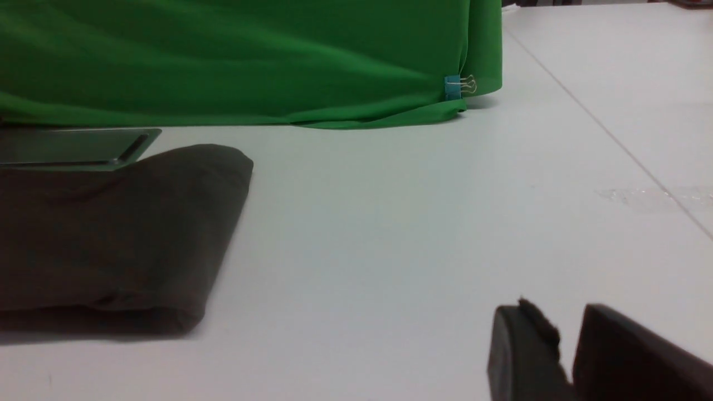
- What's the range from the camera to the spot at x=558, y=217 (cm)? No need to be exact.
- Around 47 cm
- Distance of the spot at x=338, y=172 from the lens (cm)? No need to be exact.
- Around 56 cm
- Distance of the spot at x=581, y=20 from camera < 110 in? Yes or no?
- Yes
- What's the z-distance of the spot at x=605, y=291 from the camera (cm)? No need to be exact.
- Around 38 cm
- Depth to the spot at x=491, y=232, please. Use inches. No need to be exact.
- Around 18 in
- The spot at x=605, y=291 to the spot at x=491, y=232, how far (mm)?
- Around 106 mm
